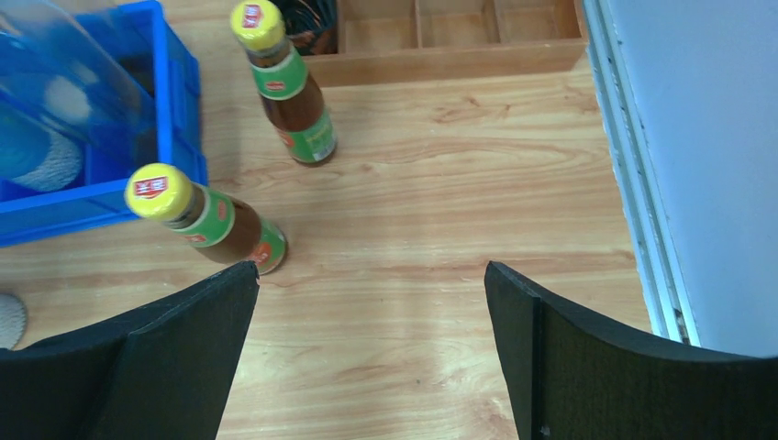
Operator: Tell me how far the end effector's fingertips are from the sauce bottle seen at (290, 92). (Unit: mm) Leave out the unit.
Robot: 202
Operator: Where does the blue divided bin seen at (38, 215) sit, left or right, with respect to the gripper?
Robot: left
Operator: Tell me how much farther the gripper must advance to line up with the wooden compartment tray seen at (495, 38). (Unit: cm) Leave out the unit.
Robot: 34.3
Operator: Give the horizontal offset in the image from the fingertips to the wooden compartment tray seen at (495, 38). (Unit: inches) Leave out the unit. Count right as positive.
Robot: +4.9
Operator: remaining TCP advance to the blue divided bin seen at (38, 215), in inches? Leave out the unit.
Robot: 6.1
